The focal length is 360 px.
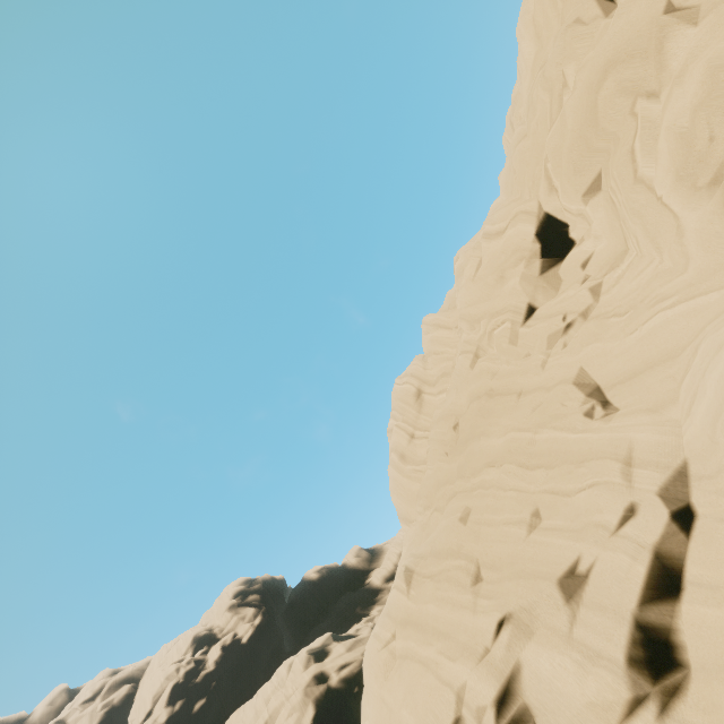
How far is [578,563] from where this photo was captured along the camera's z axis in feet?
30.0

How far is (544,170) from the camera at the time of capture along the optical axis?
1561cm

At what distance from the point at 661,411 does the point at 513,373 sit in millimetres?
6535

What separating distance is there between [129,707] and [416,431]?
8186cm

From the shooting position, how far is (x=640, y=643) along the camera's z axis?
25.1 ft

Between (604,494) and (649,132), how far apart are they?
34.0 feet

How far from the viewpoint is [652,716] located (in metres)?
7.02

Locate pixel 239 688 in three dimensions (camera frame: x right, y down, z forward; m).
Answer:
(-19.53, 51.92, 57.59)

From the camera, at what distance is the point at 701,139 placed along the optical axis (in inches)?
357

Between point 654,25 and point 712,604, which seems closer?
point 712,604

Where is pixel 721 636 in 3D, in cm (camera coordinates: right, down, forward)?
(691, 528, 697)

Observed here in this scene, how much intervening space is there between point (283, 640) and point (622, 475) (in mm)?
79018

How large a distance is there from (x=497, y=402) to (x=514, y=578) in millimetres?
7811

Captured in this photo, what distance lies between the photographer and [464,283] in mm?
20609

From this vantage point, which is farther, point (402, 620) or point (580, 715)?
point (402, 620)

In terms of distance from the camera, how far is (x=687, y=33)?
31.0 ft

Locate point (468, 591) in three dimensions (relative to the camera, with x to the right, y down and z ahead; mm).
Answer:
(3232, 6926, 10945)

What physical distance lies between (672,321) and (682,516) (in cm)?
569

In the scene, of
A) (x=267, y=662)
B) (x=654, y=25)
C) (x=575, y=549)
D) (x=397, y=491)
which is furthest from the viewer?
(x=267, y=662)

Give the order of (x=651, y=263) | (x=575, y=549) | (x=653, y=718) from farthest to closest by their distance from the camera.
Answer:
(x=651, y=263)
(x=575, y=549)
(x=653, y=718)

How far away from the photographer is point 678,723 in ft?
22.4

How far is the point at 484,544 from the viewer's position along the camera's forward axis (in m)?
11.7

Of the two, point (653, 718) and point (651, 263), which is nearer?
point (653, 718)
